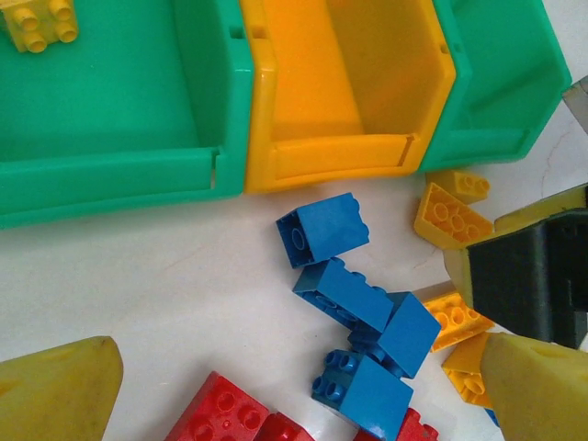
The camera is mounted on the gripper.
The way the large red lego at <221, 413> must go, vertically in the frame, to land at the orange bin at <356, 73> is up.
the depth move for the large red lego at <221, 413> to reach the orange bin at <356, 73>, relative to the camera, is farther
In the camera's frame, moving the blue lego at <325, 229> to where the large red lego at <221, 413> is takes 0.051 m to the left, 0.086 m down and 0.032 m back.
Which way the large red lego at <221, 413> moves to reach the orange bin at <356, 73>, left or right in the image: right.
